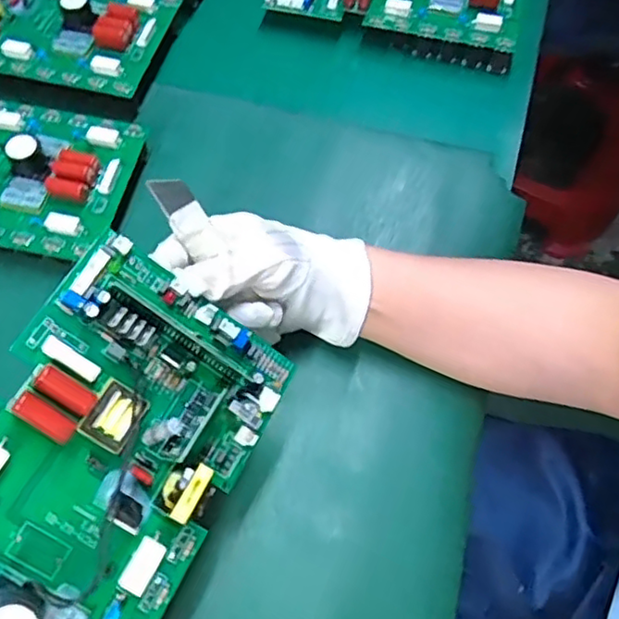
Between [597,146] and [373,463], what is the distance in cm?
118.0

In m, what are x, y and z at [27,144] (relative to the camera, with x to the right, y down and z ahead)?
(-0.198, -0.115, 0.426)

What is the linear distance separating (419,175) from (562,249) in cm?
91.2

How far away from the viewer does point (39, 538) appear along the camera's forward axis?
0.908 ft

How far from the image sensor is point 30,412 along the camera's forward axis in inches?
10.53

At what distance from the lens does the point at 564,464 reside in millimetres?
495

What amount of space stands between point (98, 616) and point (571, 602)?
0.341m

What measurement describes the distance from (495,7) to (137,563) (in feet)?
1.721

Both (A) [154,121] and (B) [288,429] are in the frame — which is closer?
(B) [288,429]

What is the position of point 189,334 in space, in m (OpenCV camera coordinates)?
(-0.062, 0.012, 0.322)

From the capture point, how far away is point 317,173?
1.682ft

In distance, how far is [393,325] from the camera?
0.404 meters

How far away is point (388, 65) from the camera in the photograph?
573 millimetres

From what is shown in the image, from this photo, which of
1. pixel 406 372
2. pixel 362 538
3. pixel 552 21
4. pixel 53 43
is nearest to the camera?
pixel 362 538

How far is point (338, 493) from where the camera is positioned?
1.309 feet

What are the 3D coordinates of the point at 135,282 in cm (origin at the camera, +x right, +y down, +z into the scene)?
(-8.8, -1.4, 31.4)

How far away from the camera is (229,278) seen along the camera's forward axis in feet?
1.104

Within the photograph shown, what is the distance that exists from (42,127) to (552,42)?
0.722 m

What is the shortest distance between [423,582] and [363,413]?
103 millimetres

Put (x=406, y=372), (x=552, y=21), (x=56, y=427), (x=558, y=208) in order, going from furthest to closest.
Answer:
1. (x=558, y=208)
2. (x=552, y=21)
3. (x=406, y=372)
4. (x=56, y=427)

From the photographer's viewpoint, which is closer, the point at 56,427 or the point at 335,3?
the point at 56,427

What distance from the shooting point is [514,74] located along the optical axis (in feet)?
1.842

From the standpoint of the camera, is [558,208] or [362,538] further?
[558,208]
